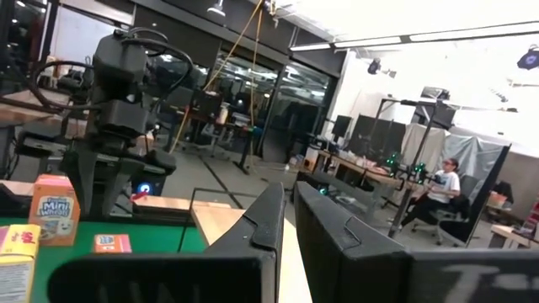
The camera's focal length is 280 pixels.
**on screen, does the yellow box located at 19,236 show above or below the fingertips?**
In the photo, the yellow box located at 19,236 is below the fingertips.

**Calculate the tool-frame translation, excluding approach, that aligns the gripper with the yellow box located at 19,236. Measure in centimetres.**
It's 30.6 centimetres to the left and 15.1 centimetres down in the gripper's frame.

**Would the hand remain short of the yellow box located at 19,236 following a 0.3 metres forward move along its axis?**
No.

